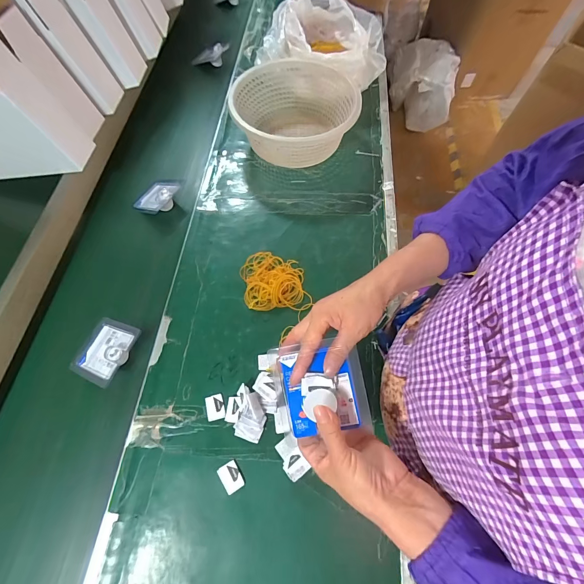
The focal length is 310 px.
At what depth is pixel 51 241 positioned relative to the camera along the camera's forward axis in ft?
2.157

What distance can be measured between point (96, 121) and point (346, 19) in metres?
0.708

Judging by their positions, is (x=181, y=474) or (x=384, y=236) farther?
(x=384, y=236)

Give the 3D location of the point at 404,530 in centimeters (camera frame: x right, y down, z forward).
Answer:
(9.8, 20.8, 26.8)

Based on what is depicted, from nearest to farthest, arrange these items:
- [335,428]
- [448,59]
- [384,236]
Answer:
[335,428] → [384,236] → [448,59]

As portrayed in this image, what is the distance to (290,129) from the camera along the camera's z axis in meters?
0.781

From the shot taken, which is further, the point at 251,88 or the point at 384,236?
the point at 251,88

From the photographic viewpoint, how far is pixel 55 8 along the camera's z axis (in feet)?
1.825

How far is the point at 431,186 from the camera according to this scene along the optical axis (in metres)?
1.778

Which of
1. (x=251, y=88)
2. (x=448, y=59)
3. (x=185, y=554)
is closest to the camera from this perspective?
(x=185, y=554)

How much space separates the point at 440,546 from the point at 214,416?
1.070 feet

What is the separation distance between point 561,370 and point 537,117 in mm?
1449

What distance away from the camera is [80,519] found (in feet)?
2.009

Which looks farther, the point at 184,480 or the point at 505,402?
the point at 184,480

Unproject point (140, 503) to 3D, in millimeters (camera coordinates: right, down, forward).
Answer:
(-210, 293, 427)

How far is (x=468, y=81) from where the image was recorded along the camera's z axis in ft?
6.560

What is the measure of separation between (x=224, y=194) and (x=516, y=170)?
52.9 cm

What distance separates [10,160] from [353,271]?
0.709 metres

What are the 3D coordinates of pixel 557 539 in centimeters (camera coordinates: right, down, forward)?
(14.4, 13.5, 16.7)

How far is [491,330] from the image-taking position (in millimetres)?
240

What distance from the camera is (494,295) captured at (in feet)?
0.798

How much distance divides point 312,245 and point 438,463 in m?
0.423

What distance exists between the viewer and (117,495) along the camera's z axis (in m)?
0.434
